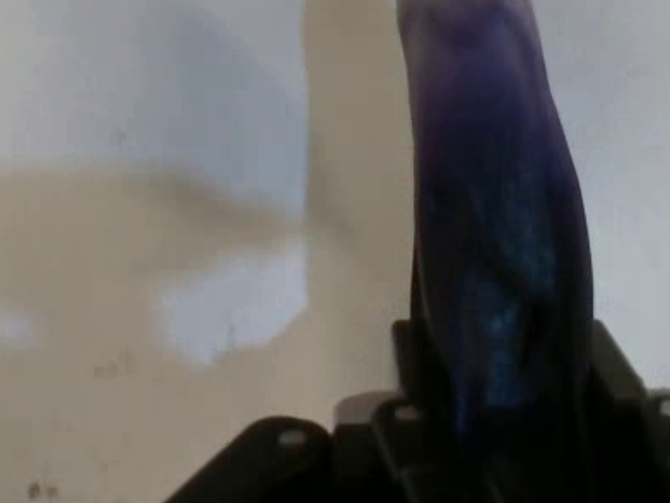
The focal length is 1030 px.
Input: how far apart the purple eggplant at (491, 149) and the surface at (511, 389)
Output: about 3.5 cm
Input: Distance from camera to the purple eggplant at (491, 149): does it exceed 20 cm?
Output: no
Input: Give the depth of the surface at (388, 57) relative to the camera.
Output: about 25.0 cm
